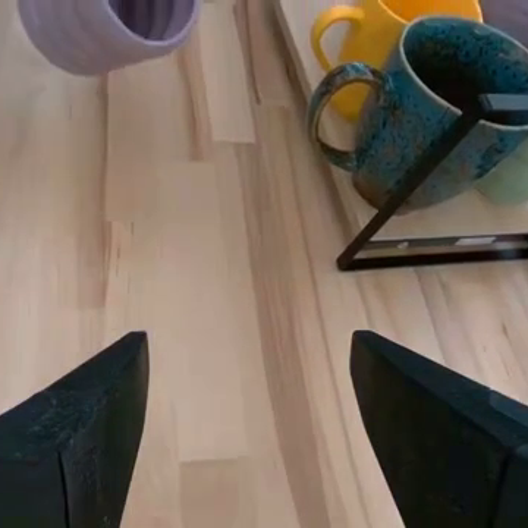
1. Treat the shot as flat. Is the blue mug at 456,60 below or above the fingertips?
above
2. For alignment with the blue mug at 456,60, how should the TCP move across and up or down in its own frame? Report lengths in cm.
right by 15.6, up by 7.4
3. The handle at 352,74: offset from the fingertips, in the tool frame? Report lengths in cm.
right by 7.3, up by 6.4, forward by 21.0
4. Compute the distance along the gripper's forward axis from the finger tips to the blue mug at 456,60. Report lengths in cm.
25.5
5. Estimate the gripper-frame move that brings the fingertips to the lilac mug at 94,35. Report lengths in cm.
left by 7.8, up by 8.5, forward by 20.6
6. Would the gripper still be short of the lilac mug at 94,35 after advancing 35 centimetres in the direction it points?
no
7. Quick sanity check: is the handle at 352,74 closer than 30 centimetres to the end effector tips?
yes
